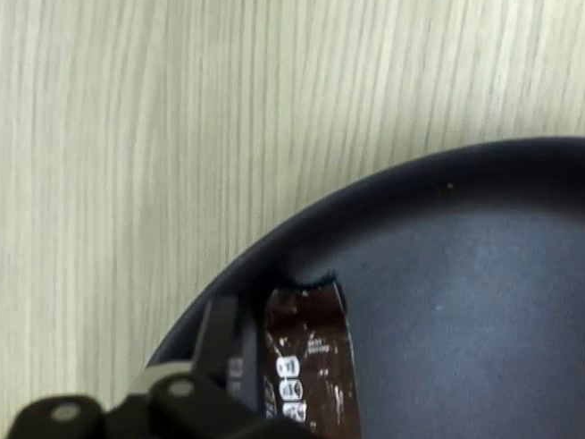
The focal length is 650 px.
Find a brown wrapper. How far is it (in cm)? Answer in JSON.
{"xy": [310, 371], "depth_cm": 23.0}
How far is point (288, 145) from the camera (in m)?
0.241
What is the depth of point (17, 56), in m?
0.232
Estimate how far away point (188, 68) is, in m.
0.234
